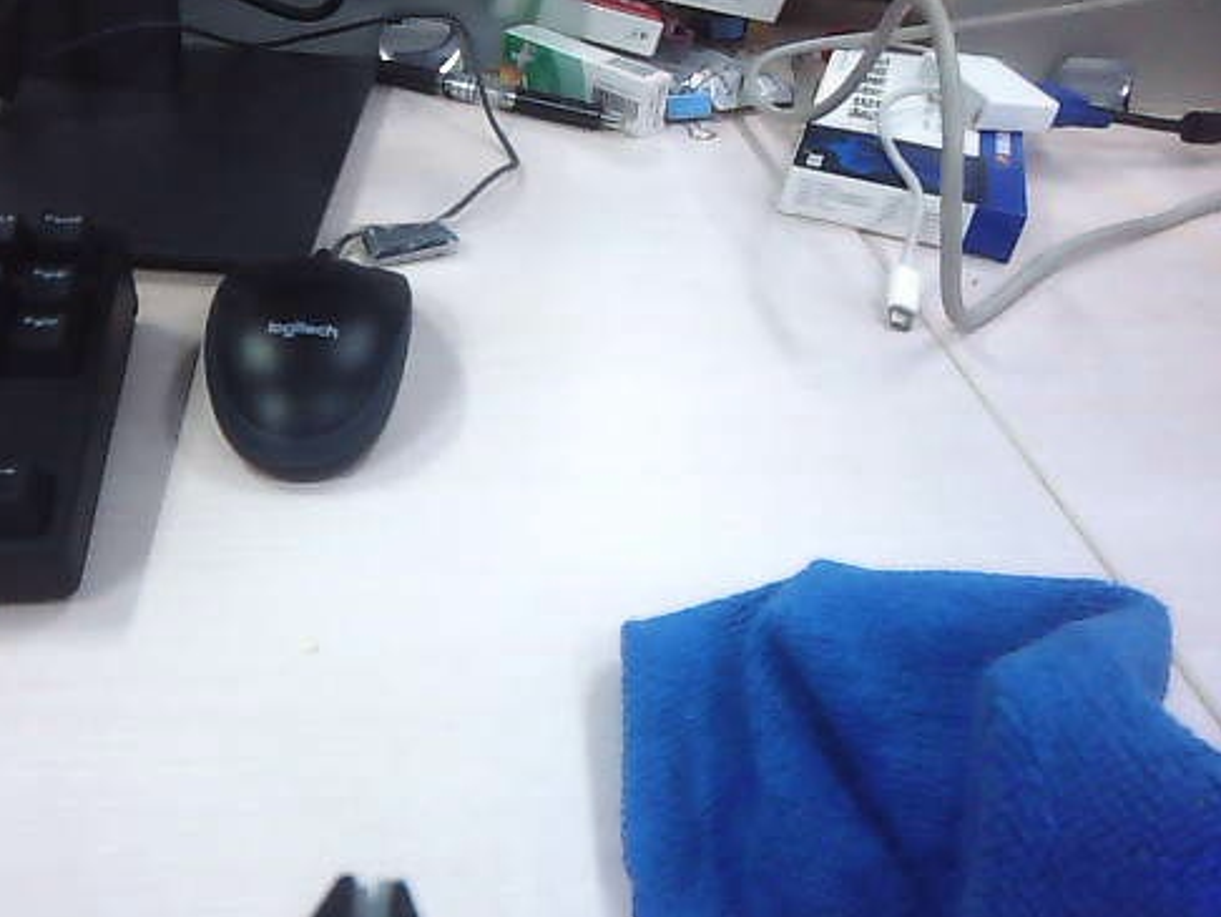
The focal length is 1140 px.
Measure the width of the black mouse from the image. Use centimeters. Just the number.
5.7
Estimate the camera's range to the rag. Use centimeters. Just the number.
22.2
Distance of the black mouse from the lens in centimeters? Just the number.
32.2
